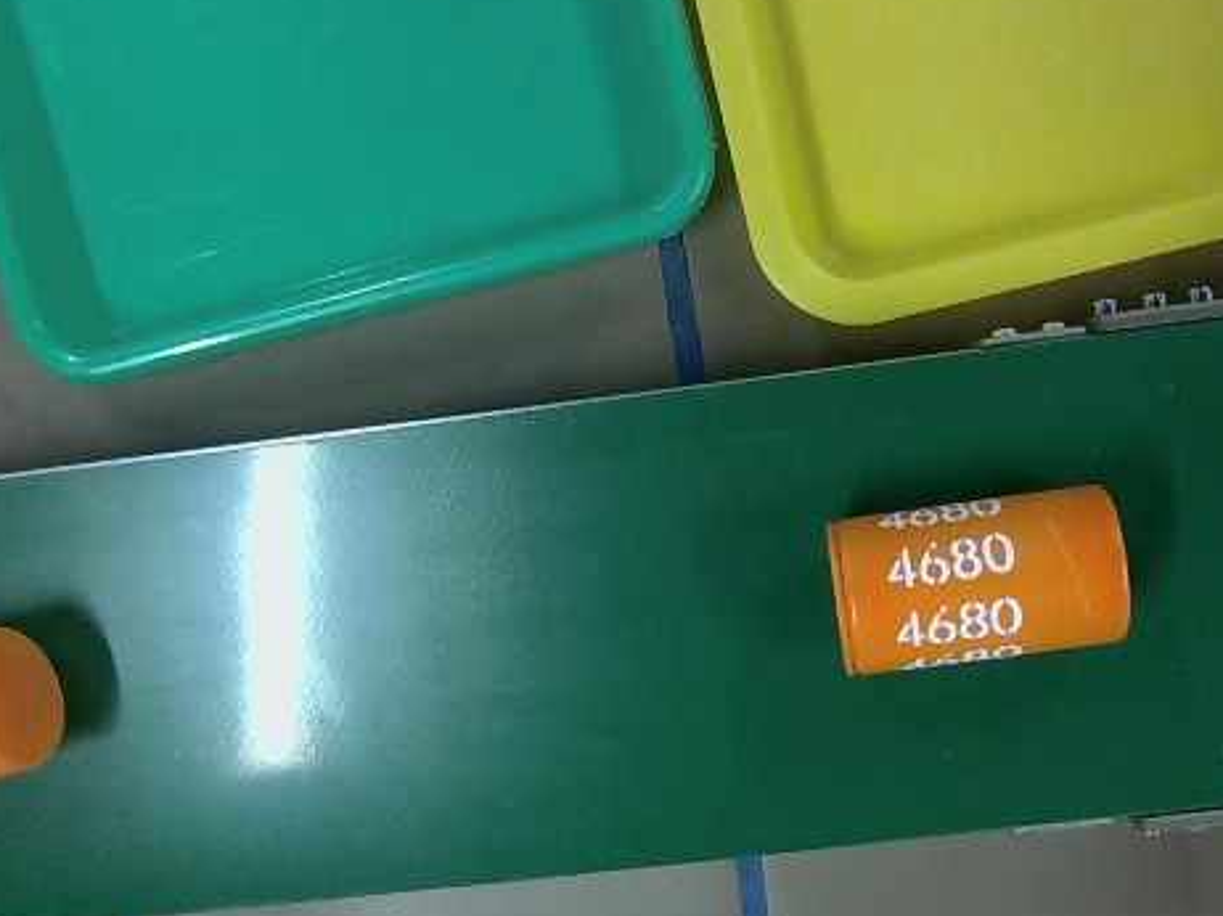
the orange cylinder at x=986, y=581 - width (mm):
46
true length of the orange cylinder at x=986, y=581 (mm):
83
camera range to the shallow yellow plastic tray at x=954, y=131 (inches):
16.7
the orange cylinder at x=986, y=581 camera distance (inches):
13.7
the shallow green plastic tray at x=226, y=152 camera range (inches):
17.2
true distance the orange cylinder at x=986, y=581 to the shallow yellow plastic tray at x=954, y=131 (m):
0.173
